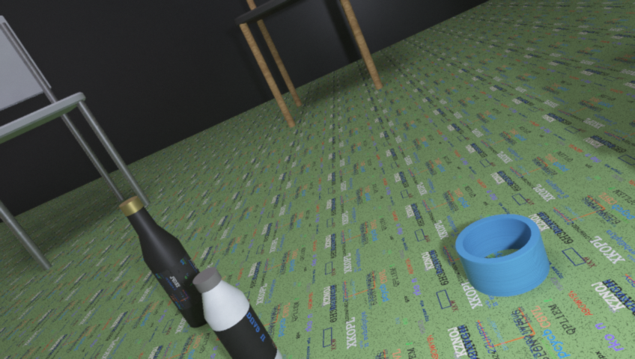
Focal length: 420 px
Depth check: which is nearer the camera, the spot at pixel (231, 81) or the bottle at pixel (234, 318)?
Going with the bottle at pixel (234, 318).
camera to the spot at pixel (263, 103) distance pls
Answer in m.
2.714 m from the camera.
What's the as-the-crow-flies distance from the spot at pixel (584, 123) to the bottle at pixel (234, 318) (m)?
Looks like 0.661 m.
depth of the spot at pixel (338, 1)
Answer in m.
Roughly 2.467 m.
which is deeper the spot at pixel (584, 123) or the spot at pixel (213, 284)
The spot at pixel (584, 123) is more distant.
